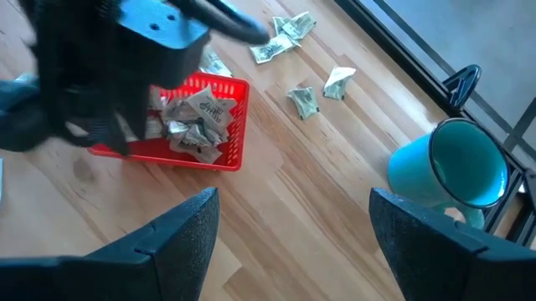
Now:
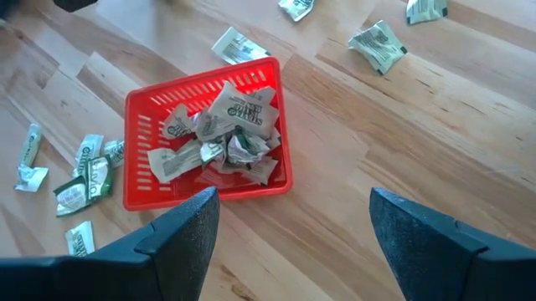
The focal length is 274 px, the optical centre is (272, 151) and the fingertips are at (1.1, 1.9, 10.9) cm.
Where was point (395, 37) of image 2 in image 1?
[315, 100]
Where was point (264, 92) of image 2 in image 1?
[228, 101]
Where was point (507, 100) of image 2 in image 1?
[360, 157]
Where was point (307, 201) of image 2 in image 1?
[234, 187]
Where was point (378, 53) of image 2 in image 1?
[304, 105]
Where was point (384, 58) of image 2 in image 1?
[306, 110]
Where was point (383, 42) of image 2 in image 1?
[308, 100]
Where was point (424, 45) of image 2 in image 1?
[328, 111]
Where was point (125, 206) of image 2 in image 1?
[90, 150]
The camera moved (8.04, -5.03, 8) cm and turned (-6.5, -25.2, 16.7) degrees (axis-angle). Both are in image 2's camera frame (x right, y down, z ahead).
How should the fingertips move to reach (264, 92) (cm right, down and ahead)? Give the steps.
Same point in image 1: (228, 101)
Lens distortion: small
Corrected for the turn = (228, 101) rotated by (6.5, 25.2, -16.7) degrees = (332, 64)
Parallax in x = 332 − 264 = 68 px
Pixels from centre = 332 − 272 = 60 px
Depth = (focal length × move right − pixels from centre × move ahead) ÷ parallax = (274 × 8.04 − 60 × 8) ÷ 68 = (2202.96 − 480) ÷ 68 = 1722.96 ÷ 68 = 25.3 cm
Right of the camera = (x − centre x) × depth ÷ focal length = (264 − 272) × 25.3 ÷ 274 = -0.7 cm
Down from the camera = (y − centre y) × depth ÷ focal length = (92 − 151) × 25.3 ÷ 274 = -5.4 cm
Offset = (right, down, depth) − fingertips = (-0.7, -5.4, 25.3) − (1.1, 1.9, 10.9) = (-1.8, -7.3, 14.4) cm
Is that point where the fingertips would close? no
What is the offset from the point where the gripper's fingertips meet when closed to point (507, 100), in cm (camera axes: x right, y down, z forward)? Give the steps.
Same point in image 1: (360, 157)
Lens distortion: small
Corrected for the turn = (360, 157) rotated by (6.5, 25.2, -16.7) degrees = (519, 68)
Parallax in y = 68 − 100 = -32 px
Pixels from centre = 68 − 151 = -83 px
Depth = (focal length × move down − pixels from centre × move ahead) ÷ parallax = (274 × (-5.03) − (-83) × 8) ÷ (-32) = (-1378.22 − (-664)) ÷ (-32) = -714.22 ÷ (-32) = 22.3 cm
Right of the camera ≈ 19.4 cm
Down from the camera ≈ -4.2 cm
Offset = (right, down, depth) − fingertips = (19.4, -4.2, 22.3) − (1.1, 1.9, 10.9) = (18.3, -6.1, 11.4) cm
Is that point where the fingertips would close? no
